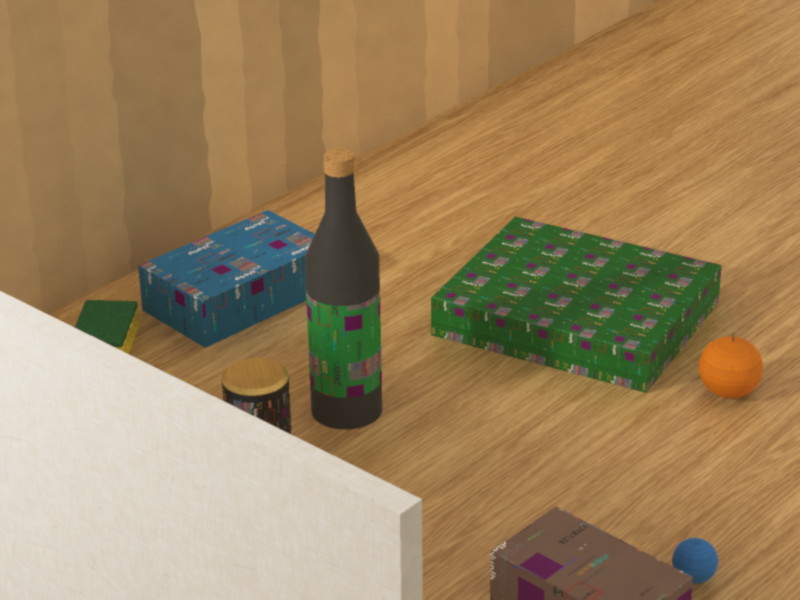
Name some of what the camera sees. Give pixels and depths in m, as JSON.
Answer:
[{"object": "ball", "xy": [696, 559], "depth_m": 1.853}, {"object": "bottle", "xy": [343, 307], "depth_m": 2.034}]

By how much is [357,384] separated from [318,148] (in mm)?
593

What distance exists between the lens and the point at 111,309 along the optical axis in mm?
2265

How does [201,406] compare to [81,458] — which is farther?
[81,458]

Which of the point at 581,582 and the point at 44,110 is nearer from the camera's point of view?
the point at 581,582

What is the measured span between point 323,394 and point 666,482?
365mm

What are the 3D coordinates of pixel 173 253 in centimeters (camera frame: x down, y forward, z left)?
(-5.4, 231.7, 26.1)

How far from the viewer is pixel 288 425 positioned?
6.548 ft

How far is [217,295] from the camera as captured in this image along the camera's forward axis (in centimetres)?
223.5

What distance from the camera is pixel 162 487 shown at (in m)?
1.344

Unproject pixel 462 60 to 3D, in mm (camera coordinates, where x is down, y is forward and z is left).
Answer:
(-331, 2779, -86)

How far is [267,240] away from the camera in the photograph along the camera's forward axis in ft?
7.681

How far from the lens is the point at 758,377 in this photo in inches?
83.78

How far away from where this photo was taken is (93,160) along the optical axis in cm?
229.5

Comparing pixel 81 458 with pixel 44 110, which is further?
pixel 44 110

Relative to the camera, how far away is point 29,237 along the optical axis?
2.258m

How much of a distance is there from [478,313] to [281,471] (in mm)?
992

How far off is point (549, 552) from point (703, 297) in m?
0.539
